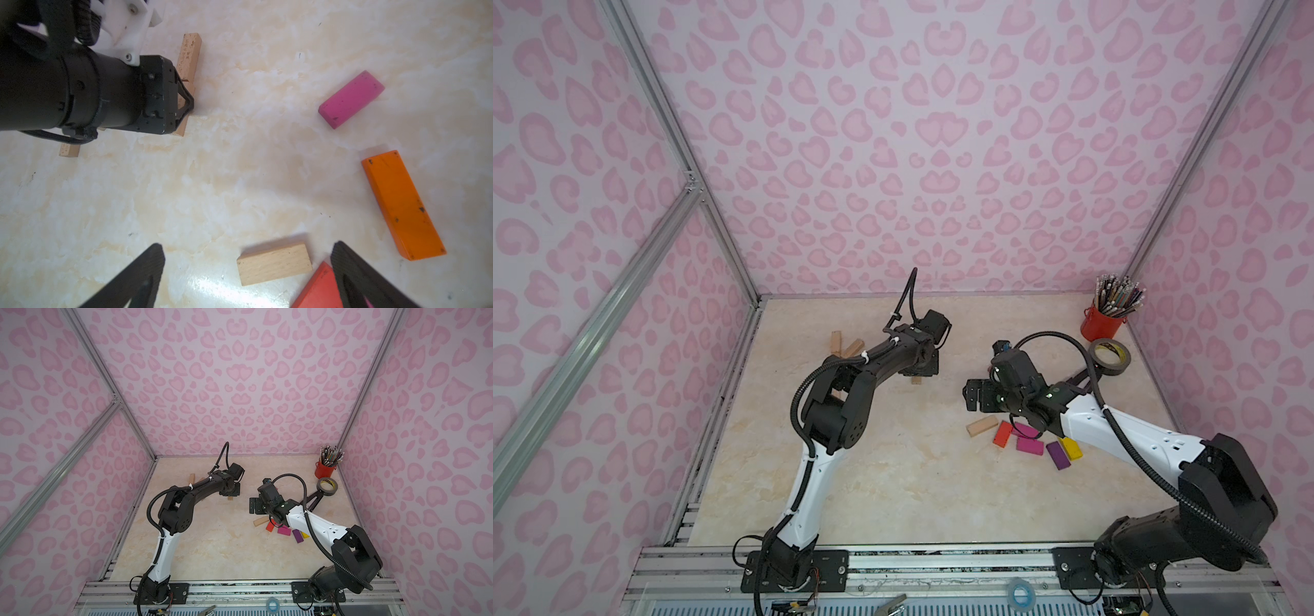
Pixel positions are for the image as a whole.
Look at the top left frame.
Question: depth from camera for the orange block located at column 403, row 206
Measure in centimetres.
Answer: Close to 16.0 centimetres.

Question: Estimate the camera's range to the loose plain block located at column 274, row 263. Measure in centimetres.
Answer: It's 18.0 centimetres away.

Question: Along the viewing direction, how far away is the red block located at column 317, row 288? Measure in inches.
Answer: 6.5 inches.

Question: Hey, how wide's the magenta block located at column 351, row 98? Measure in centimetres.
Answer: Around 3.0 centimetres across.

